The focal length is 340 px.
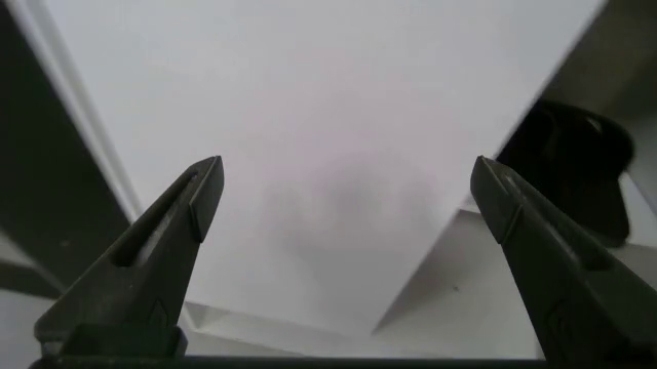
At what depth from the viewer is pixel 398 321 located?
1.565ft

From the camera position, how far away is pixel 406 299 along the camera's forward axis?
0.495m

